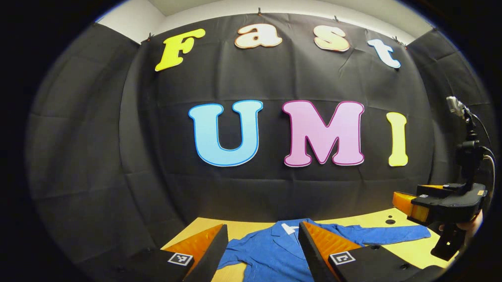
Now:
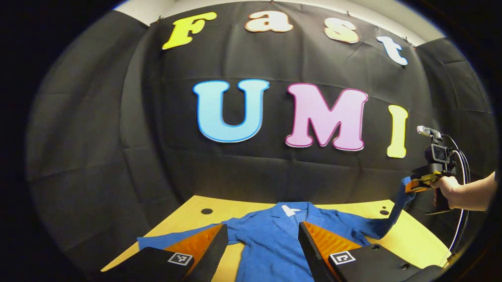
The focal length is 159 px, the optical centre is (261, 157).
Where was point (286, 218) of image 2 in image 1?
[286, 236]
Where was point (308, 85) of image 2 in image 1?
[302, 102]
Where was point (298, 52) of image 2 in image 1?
[290, 67]
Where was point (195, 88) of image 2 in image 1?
[190, 112]
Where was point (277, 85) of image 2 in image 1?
[271, 104]
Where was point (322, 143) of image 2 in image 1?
[322, 160]
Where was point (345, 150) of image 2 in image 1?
[345, 165]
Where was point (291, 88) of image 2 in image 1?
[285, 107]
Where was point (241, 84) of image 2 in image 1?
[235, 106]
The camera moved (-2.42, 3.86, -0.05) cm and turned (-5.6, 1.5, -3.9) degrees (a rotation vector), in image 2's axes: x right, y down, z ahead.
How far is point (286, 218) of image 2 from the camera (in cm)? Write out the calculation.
Same point in image 1: (286, 236)
Lens distortion: too large to triangulate
Depth by eye ≈ 59.9 cm
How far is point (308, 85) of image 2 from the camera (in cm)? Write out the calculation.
Same point in image 1: (302, 102)
Lens distortion: too large to triangulate
Depth by eye ≈ 60.7 cm
